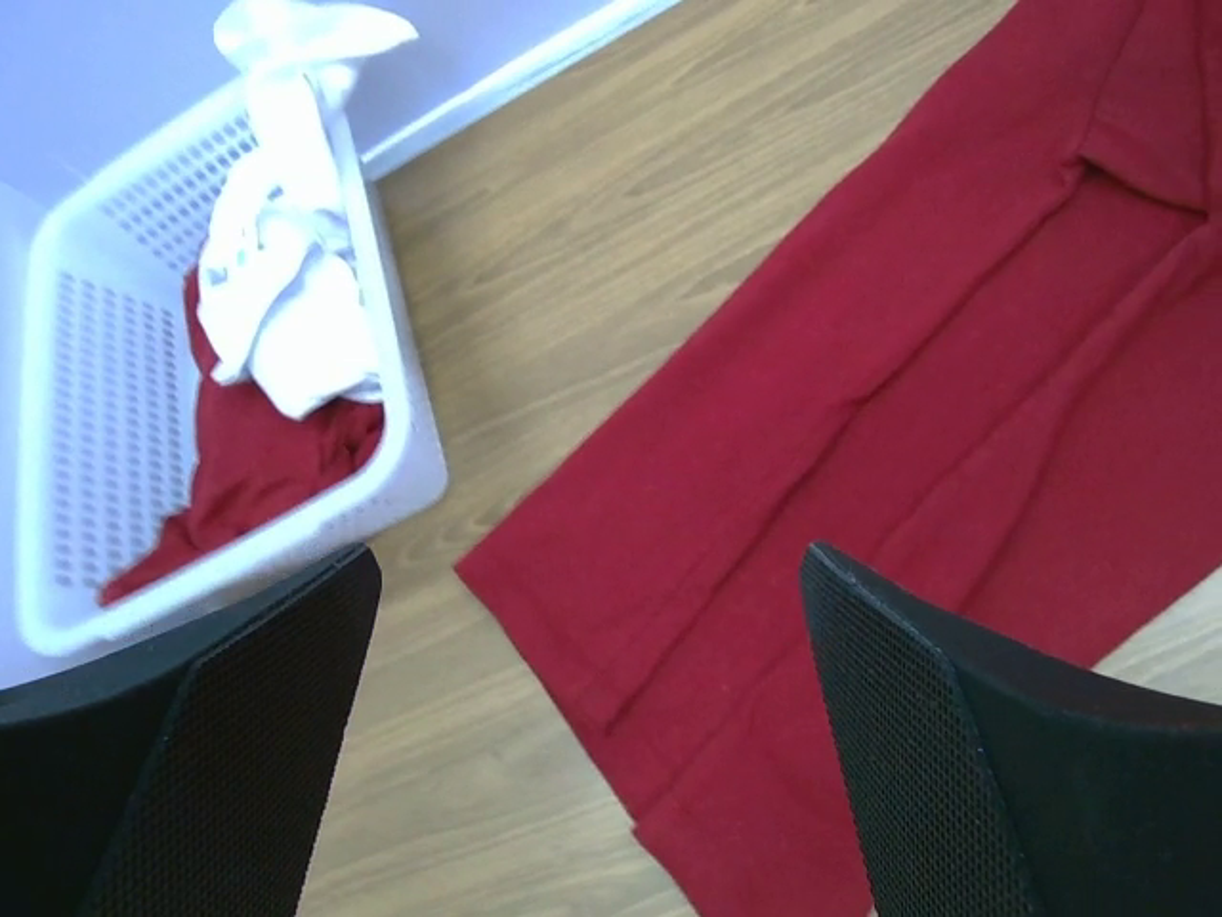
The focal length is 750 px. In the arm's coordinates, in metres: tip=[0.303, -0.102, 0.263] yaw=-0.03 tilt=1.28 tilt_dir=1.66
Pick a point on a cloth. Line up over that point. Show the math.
Cloth: at (961, 383)
Going straight down, the gripper lands at: (780, 681)
Error right in the image ≈ 0.102 m
Error up in the image ≈ 0.140 m
Image right, in the arm's axes = (cos(yaw), sin(yaw)) = (cos(-0.03), sin(-0.03)) = (1.000, -0.030)
Image up, in the arm's axes = (-sin(yaw), cos(yaw)) = (0.030, 1.000)
Move = error right · image right + error up · image up = 0.102 · (1.000, -0.030) + 0.140 · (0.030, 1.000) = (0.106, 0.137) m
New position = tip + move = (0.303, -0.102) + (0.106, 0.137) = (0.409, 0.035) m
Length of the move = √(0.106² + 0.137²) = 0.173 m
Already lined up (within 0.02 m)? 0.173 ≥ 0.02, so no
